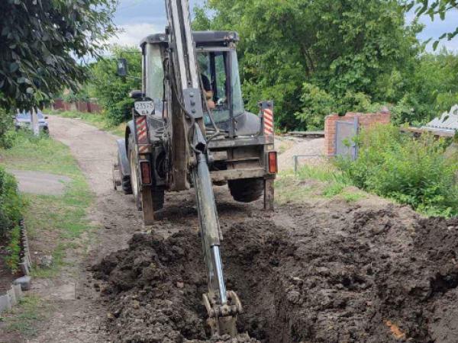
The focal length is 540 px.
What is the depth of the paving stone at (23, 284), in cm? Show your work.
Opposite edges: (13, 283), (31, 283)
Real size ≈ 19.8 cm
Size in the image = 31 − 13 = 18 px
Distance = focal length × real size ÷ size in the image = 540 × 19.8 ÷ 18 = 594.0 cm
